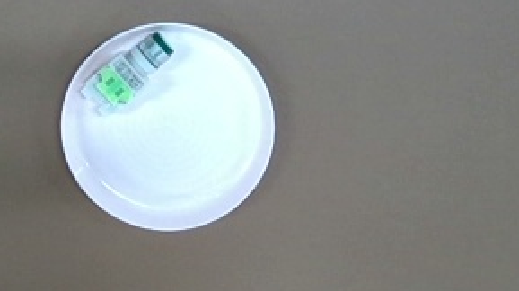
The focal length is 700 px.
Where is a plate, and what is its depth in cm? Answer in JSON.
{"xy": [171, 162], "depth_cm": 62.1}
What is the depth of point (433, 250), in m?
0.635
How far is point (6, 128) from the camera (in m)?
0.622
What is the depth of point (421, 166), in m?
0.621
